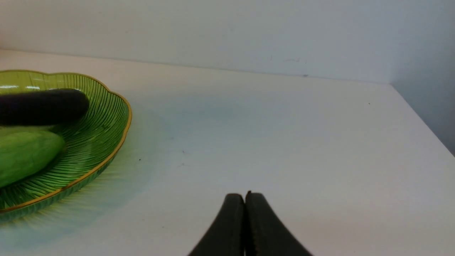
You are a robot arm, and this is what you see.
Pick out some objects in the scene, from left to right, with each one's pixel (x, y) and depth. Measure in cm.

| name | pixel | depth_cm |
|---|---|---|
| green vegetable | [4, 131] | 30.9 |
| green vegetable | [23, 154] | 29.5 |
| dark purple eggplant | [52, 107] | 35.8 |
| green plate | [92, 143] | 37.0 |

